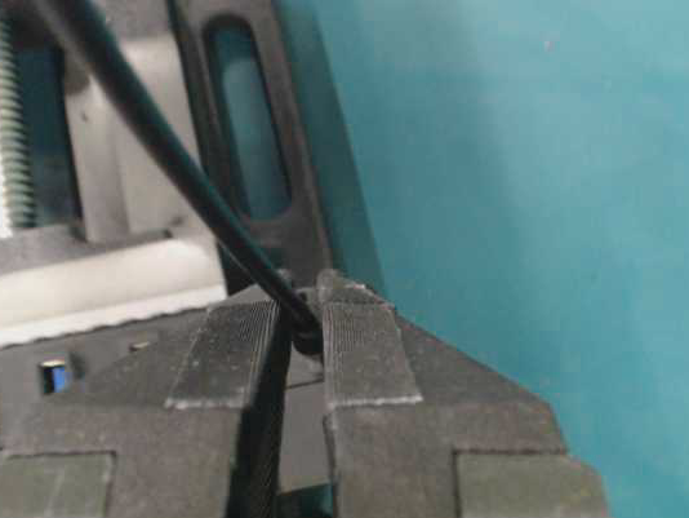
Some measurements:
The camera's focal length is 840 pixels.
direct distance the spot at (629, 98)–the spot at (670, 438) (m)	0.109
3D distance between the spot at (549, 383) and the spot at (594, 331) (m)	0.022
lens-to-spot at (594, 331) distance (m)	0.256
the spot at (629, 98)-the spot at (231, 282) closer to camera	spot at (231, 282)
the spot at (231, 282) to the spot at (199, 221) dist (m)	0.030
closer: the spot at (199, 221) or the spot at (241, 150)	spot at (199, 221)
